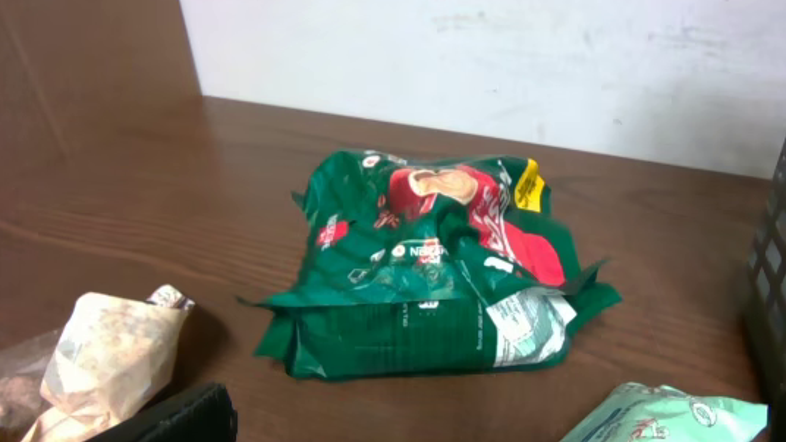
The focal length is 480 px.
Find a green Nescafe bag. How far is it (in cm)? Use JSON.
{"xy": [442, 287], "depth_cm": 27.5}
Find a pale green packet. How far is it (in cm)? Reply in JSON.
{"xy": [657, 435], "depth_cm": 21.5}
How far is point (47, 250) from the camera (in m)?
0.393
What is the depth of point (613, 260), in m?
0.425
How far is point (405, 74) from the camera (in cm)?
62.1
